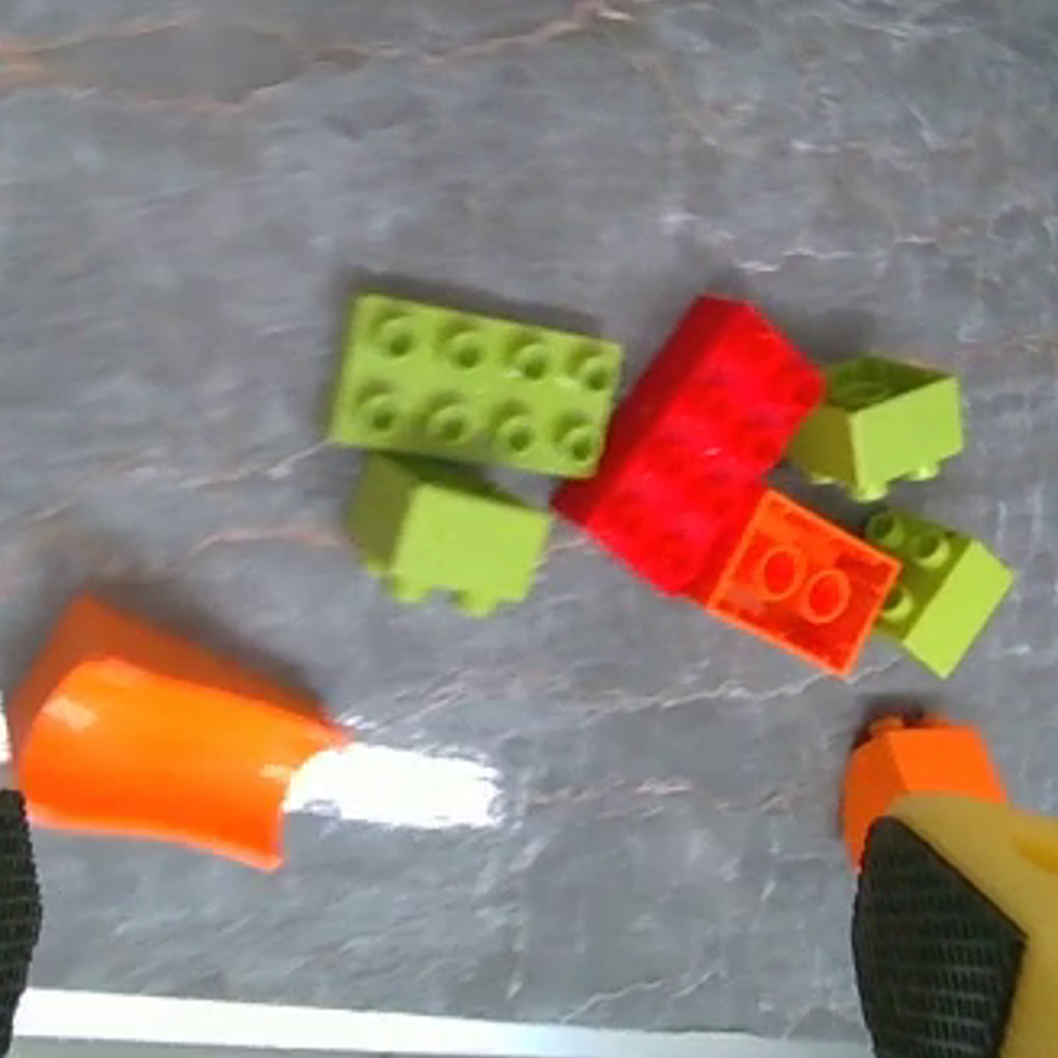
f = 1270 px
Q1. Is the 20mm finger gap too small to fit the orange curved lego at pixel (146, 740)? True or false?
A1. true

Q2. Does the orange curved lego at pixel (146, 740) need moving right or left to be centred horizontally in the frame?
A2. right

